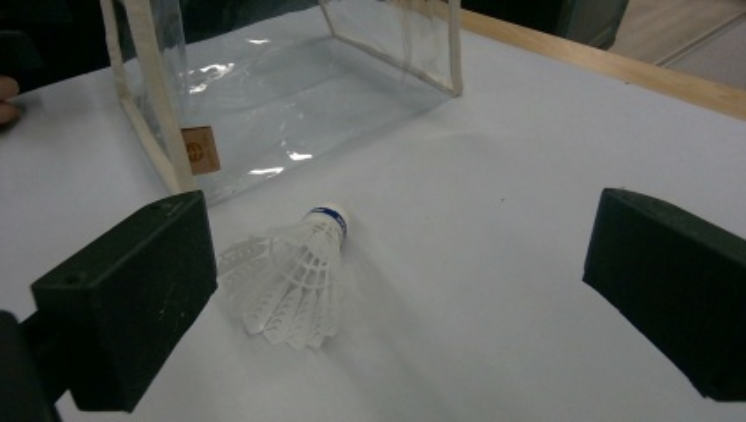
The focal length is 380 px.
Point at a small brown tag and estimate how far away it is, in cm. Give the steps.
Position in the image: (197, 136)
Endpoints: (195, 127), (207, 173)
Size in pixels = √((207 - 195)² + (173 - 127)²) = 48 px
Actual size ≈ 3.0 cm
Depth = focal length · actual size / size in pixels = 380 · 3.0 / 48 = 23.8 cm
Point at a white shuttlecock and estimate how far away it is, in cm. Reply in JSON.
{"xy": [278, 268], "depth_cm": 21.9}
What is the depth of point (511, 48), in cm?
40.3
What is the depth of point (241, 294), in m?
0.208
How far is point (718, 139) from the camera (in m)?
0.278
